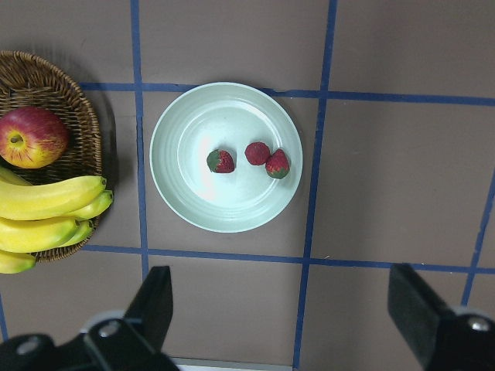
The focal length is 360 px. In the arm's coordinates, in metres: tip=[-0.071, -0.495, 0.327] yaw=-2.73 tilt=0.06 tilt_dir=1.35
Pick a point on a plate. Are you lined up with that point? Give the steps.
Plate: pixel (227, 116)
Spot straight below the gripper: (276, 153)
Gap right in the image: about -0.063 m
Gap up in the image: about 0.046 m
Image right, in the arm's axes = (cos(yaw), sin(yaw)) = (cos(-2.73), sin(-2.73)) = (-0.916, -0.400)
Image up, in the arm's axes = (-sin(yaw), cos(yaw)) = (0.400, -0.916)
Move = gap right * image right + gap up * image up = -0.063 * (-0.916, -0.400) + 0.046 * (0.400, -0.916) = (0.076, -0.017) m
New position = tip + move = (-0.071, -0.495) + (0.076, -0.017) = (0.005, -0.512) m
Length of the move = sqrt(0.076^2 + (-0.017)^2) = 0.078 m
Lined up (within 0.02 m)? 0.078 >= 0.02, so no
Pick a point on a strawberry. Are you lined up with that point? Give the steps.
Strawberry: pixel (219, 160)
Spot straight below the gripper: (276, 153)
Gap right in the image: about -0.072 m
Gap up in the image: about -0.007 m
Image right, in the arm's axes = (cos(yaw), sin(yaw)) = (cos(-2.73), sin(-2.73)) = (-0.916, -0.400)
Image up, in the arm's axes = (-sin(yaw), cos(yaw)) = (0.400, -0.916)
Move = gap right * image right + gap up * image up = -0.072 * (-0.916, -0.400) + (-0.007) * (0.400, -0.916) = (0.063, 0.035) m
New position = tip + move = (-0.071, -0.495) + (0.063, 0.035) = (-0.008, -0.460) m
Length of the move = sqrt(0.063^2 + 0.035^2) = 0.072 m
Lined up (within 0.02 m)? 0.072 >= 0.02, so no
